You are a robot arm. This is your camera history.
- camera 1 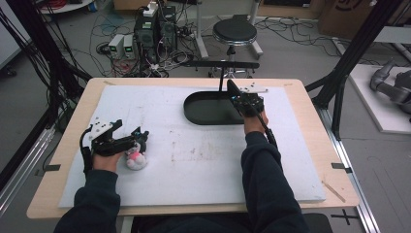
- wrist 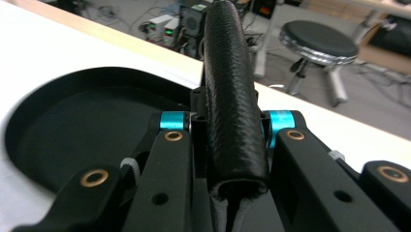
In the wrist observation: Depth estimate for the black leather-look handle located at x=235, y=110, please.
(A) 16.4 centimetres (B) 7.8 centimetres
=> (B)
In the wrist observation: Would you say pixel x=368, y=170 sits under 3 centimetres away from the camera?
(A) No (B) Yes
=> (A)
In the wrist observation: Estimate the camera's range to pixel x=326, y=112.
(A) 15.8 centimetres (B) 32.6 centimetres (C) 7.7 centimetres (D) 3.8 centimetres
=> (B)
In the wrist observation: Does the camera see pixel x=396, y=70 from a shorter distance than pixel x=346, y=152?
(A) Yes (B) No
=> (B)
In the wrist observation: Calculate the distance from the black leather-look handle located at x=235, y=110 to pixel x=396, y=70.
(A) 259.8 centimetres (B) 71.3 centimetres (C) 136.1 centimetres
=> (A)
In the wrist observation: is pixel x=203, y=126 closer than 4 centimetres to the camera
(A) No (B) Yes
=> (A)
